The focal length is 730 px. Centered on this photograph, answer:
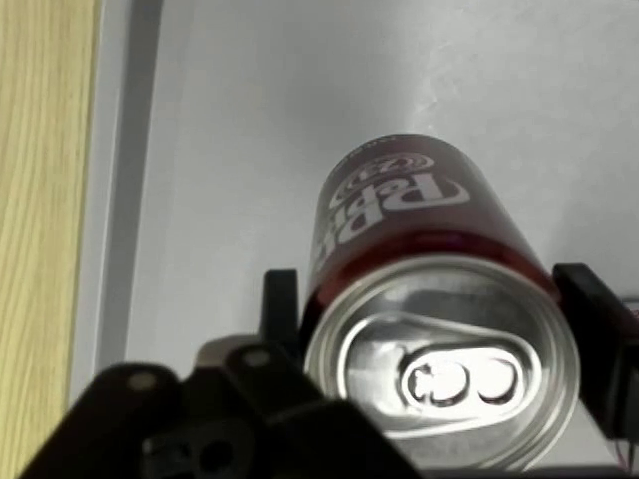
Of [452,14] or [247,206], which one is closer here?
[452,14]

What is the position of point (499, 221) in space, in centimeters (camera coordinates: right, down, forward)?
(3.8, -0.4, 15.7)

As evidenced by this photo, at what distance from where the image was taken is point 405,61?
28.7cm

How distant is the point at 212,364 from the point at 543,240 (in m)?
0.228

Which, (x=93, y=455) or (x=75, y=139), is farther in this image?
(x=75, y=139)

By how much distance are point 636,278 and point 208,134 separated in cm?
19.7

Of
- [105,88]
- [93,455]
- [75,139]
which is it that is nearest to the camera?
[93,455]

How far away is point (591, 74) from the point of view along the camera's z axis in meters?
0.294

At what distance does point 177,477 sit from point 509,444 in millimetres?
69

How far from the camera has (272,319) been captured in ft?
0.473

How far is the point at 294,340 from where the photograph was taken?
5.48 inches

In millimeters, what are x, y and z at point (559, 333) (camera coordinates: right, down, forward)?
(45, 18, 139)

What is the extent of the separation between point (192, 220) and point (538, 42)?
0.512ft

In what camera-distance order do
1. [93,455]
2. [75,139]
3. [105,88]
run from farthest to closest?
[75,139] → [105,88] → [93,455]

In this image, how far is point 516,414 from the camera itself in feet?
0.473

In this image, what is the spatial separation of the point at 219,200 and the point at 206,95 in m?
0.044

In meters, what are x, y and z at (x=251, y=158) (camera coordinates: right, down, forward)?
(-0.028, -0.033, 0.297)

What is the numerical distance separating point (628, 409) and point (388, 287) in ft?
0.157

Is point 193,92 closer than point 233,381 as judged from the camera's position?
No

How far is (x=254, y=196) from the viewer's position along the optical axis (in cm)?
30.3

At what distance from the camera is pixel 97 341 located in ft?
1.008

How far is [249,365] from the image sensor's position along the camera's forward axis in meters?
0.118

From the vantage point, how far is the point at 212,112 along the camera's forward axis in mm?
290
